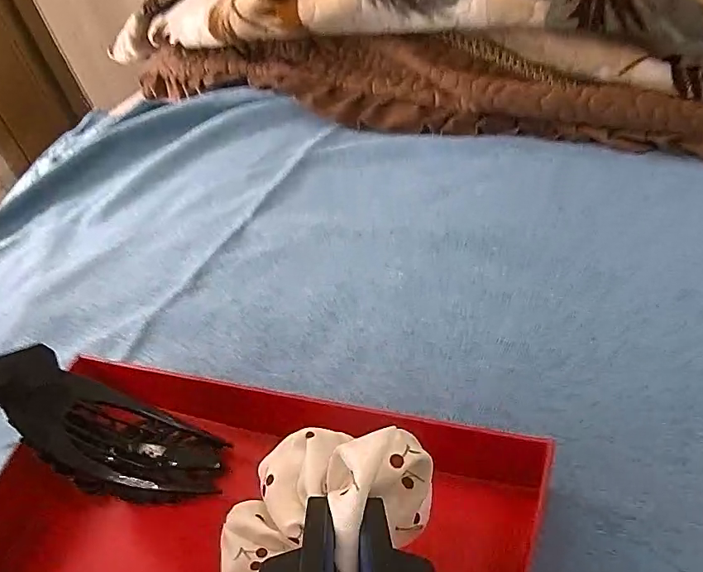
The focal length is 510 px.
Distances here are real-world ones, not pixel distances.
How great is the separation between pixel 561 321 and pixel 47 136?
111.8cm

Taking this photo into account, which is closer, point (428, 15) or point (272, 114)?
point (428, 15)

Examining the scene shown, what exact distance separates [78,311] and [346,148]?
0.798 feet

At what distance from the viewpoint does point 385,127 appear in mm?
416

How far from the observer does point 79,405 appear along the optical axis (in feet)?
0.653

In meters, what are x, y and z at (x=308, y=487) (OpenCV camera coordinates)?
(-0.011, 0.051, 0.122)

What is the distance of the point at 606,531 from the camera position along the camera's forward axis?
153mm

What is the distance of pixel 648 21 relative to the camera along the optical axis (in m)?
0.255

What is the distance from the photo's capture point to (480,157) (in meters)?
0.357

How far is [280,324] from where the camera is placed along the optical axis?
0.273 meters

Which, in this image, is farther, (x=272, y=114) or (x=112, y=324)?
(x=272, y=114)

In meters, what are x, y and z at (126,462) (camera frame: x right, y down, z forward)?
(-0.099, 0.074, 0.197)

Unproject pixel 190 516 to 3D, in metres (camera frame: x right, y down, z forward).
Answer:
(-0.069, 0.096, 0.191)

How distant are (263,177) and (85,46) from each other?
35.25 inches

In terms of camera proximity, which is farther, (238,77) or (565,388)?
(238,77)

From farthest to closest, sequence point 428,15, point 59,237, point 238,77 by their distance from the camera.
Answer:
1. point 238,77
2. point 59,237
3. point 428,15

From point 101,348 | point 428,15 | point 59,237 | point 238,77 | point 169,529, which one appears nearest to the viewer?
point 169,529

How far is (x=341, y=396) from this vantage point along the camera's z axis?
8.96 inches

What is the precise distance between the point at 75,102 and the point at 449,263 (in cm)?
106.9

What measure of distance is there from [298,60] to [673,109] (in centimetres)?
34.3

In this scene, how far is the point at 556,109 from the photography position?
34.0 centimetres

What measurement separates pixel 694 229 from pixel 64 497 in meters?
0.382

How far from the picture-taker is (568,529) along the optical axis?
0.517 feet
